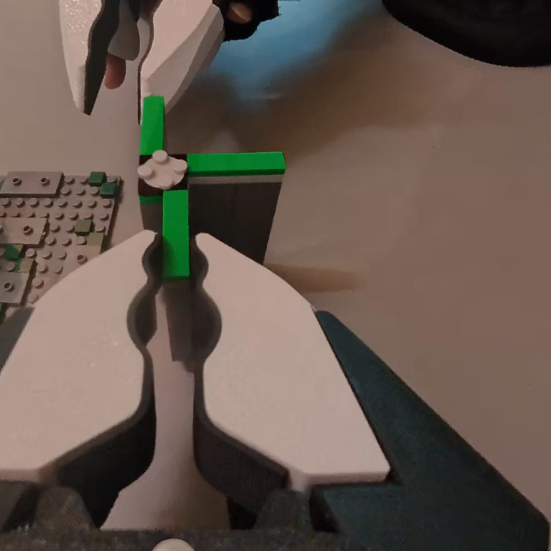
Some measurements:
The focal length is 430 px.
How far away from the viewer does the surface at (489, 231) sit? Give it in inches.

I'd say 8.7 inches.

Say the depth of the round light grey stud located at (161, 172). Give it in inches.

Somewhere near 5.4 inches.

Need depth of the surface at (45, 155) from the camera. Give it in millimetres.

About 230 millimetres from the camera.

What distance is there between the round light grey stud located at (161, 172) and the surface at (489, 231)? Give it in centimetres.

Roughly 15.5 centimetres.

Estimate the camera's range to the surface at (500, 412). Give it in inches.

It's 7.1 inches away.

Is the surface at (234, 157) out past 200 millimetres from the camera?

Nope.

